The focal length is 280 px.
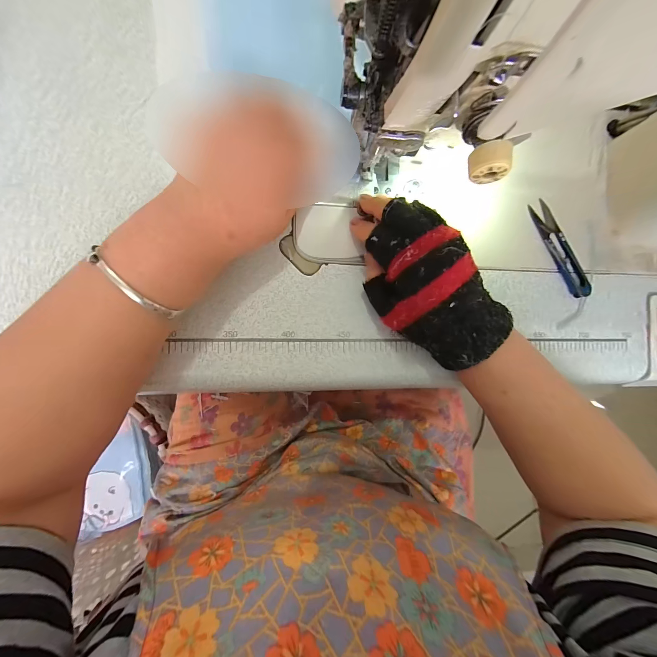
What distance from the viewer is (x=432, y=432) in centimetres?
41.5

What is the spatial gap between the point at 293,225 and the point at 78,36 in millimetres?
236

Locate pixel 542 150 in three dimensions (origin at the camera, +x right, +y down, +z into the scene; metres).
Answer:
(0.224, -0.187, 0.290)

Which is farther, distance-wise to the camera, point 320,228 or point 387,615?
point 320,228

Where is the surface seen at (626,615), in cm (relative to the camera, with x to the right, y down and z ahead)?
(18.6, 17.9, 17.2)

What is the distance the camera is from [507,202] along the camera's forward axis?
27.9cm

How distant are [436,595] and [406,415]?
26.6cm

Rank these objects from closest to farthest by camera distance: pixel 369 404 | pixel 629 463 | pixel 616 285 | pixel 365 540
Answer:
pixel 365 540 < pixel 629 463 < pixel 616 285 < pixel 369 404

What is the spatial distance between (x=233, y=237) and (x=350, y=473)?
29.3 cm

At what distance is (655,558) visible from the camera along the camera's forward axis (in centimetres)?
19.2

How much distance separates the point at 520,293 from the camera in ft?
0.905

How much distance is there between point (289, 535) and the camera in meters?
0.192

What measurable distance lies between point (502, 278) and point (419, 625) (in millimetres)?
275

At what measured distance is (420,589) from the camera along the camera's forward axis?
0.557ft

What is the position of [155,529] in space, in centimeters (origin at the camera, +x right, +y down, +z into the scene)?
(-21.7, 25.2, 34.6)

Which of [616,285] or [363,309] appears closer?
[363,309]

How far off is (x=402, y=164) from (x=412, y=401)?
32.1 centimetres

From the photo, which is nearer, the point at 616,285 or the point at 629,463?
the point at 629,463

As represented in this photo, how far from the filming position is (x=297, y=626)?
0.482ft

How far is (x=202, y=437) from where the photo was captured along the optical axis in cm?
33.7

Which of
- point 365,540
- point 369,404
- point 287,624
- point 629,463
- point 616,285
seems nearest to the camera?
point 287,624

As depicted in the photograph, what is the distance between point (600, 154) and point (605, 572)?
376mm

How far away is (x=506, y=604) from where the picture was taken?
0.172 meters
